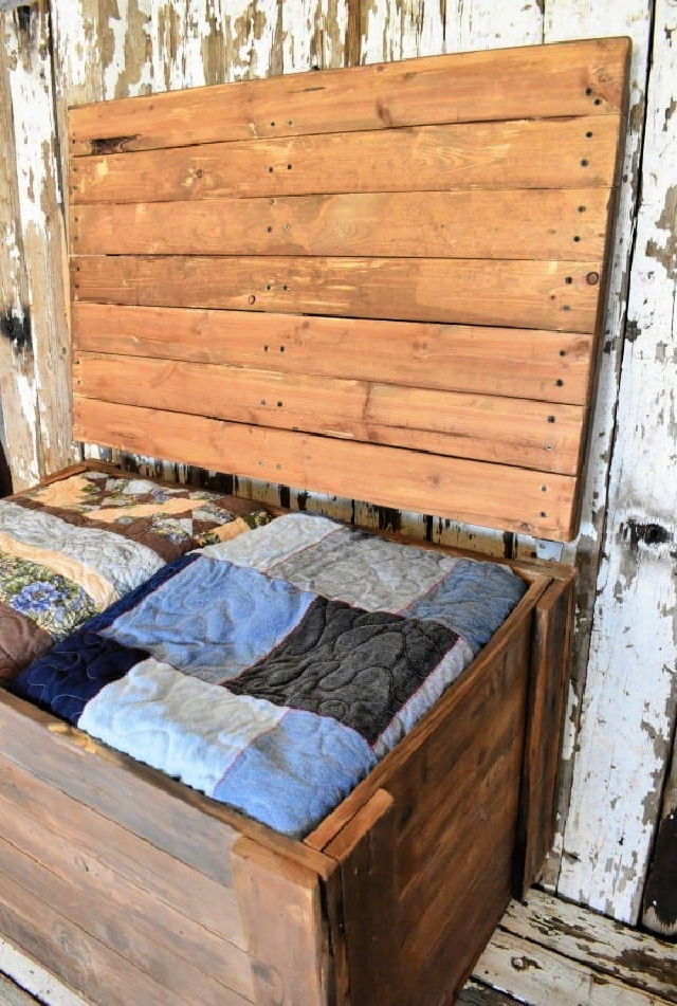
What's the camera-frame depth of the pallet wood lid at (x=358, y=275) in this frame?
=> 183.4 cm
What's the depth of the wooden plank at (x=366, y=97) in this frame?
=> 176.4 cm
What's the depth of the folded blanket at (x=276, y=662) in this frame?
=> 157.8 cm
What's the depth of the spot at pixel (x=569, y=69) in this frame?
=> 160.3 cm
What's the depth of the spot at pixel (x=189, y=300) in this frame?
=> 204.9 cm
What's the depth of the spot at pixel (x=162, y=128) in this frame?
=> 200.9 cm
